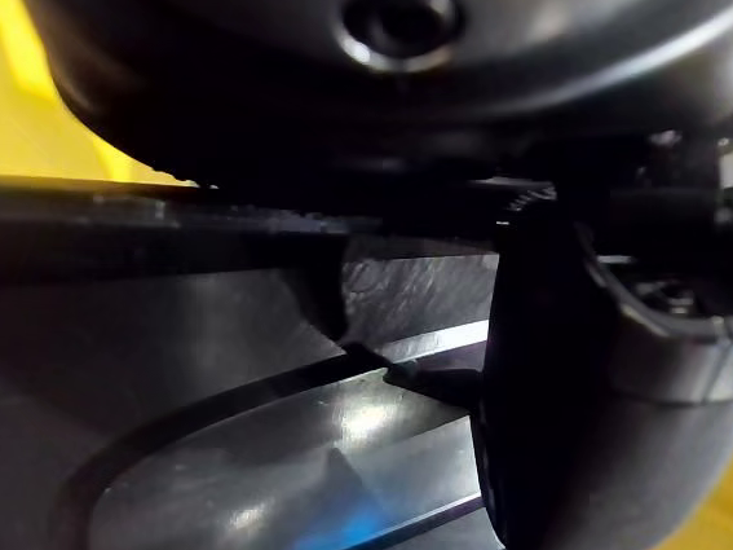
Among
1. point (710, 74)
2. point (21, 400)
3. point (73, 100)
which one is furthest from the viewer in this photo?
point (21, 400)

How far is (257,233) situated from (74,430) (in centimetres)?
6.4

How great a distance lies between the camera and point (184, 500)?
98 mm

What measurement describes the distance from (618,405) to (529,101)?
0.142 feet

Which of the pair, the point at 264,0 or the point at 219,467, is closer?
the point at 264,0

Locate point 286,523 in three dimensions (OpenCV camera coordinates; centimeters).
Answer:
(-2.0, 6.3, 9.8)

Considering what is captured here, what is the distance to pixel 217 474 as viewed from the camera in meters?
0.098

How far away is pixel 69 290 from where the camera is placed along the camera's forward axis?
90 mm

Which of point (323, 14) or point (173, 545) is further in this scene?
point (173, 545)

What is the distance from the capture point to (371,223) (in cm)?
8.1

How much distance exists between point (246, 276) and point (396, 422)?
2.15 inches

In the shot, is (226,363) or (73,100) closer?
(73,100)

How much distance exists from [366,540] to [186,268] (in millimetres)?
85

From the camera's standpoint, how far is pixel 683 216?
0.045m

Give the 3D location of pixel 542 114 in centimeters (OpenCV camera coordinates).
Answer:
(2.4, -2.1, 5.0)

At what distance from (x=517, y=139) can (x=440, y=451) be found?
0.089m

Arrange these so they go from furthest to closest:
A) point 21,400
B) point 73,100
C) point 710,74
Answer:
point 21,400 > point 73,100 > point 710,74

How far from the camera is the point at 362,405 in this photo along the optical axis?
10.0 cm

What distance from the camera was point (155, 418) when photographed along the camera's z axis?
0.329 feet

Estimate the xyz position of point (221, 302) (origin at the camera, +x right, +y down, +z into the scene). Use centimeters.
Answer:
(-3.6, 0.7, 10.0)

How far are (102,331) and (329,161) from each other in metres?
0.072

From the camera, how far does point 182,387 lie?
3.92 inches

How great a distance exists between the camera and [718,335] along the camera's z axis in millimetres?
41
